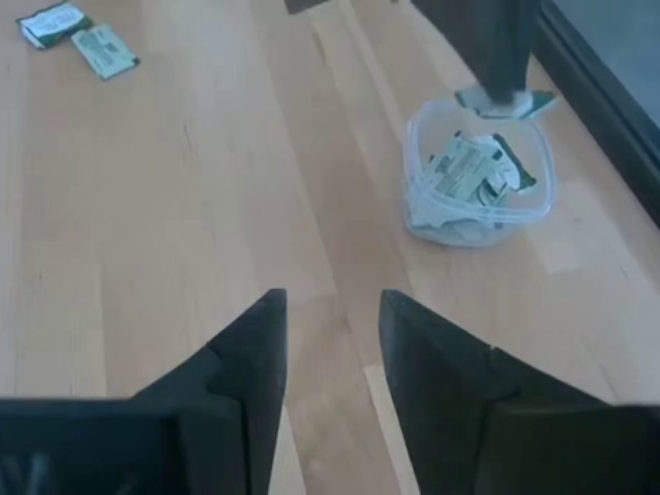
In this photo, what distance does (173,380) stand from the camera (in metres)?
0.060

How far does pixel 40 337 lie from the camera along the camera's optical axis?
0.234 meters

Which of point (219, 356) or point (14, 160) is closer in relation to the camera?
point (219, 356)

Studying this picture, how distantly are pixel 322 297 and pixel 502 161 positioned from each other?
5.25 inches

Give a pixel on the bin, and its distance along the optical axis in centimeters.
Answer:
[480,186], 27.0 centimeters

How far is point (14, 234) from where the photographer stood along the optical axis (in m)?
0.260

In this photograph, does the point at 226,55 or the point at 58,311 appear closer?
the point at 58,311

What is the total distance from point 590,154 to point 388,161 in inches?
6.41

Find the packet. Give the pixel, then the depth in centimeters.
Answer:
(517, 110), 24.1 centimeters

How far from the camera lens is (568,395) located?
6.4 centimetres

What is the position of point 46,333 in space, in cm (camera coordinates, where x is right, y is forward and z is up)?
(-16.0, 23.6, -4.9)

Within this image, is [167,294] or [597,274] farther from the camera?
[597,274]

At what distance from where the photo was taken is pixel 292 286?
0.273m

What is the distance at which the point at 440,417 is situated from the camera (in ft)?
0.246

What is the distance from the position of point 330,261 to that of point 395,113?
144mm

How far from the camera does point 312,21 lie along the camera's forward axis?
39.8 centimetres

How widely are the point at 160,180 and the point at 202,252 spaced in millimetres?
64

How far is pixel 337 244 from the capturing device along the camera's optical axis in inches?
11.51

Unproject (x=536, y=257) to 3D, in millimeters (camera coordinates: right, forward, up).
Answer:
(137, 311, -7)
